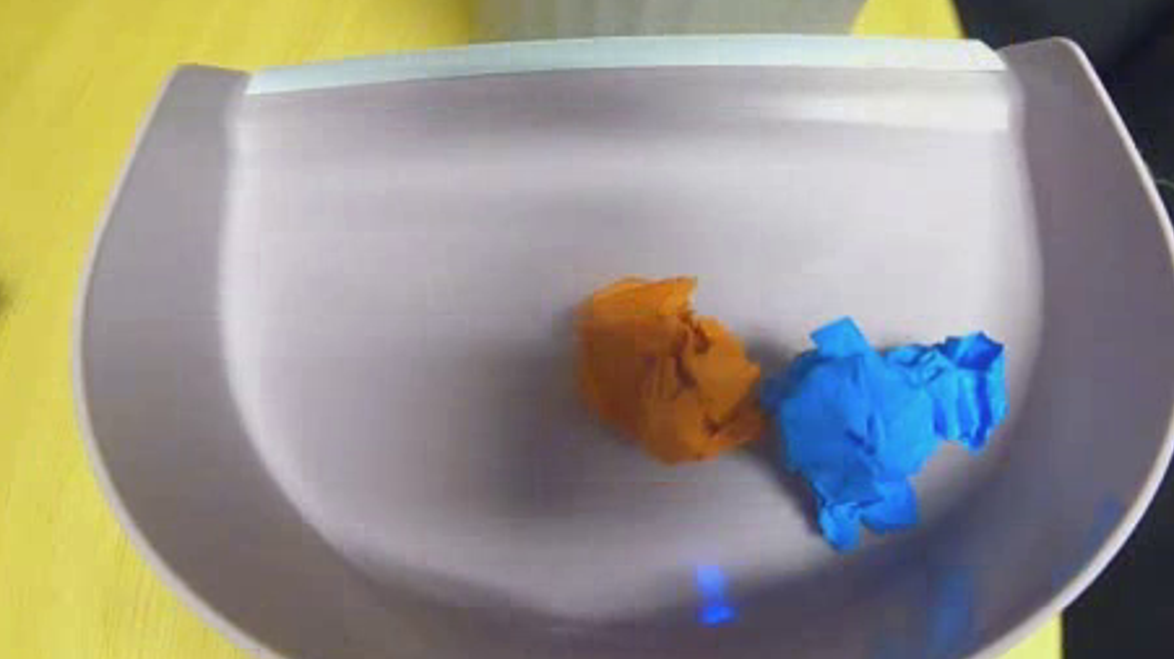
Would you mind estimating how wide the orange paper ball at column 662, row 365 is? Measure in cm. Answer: 3.4 cm.
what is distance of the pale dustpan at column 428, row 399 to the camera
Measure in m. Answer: 0.160 m.
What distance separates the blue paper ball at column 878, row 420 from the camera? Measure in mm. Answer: 145 mm.
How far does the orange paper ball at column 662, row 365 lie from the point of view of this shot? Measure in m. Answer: 0.157 m.
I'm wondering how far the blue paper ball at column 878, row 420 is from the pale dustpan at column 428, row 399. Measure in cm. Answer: 8.6 cm.
